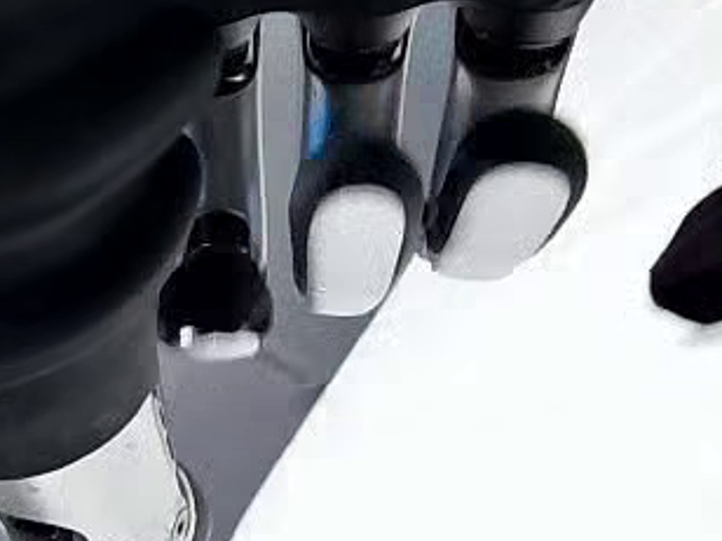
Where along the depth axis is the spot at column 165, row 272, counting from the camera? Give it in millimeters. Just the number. 75
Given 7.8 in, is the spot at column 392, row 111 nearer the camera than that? Yes.
